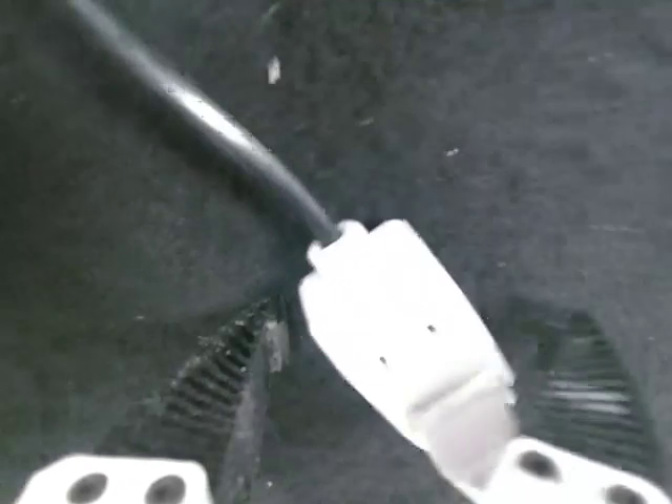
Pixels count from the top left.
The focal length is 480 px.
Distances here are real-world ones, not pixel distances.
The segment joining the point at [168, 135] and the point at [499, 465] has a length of 8.7 centimetres.
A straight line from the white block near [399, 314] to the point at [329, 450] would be 6.5 centimetres long.
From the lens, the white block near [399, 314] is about 10.1 centimetres away.
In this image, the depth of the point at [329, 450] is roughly 14.3 centimetres.
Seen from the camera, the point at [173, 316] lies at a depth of 11.9 centimetres.
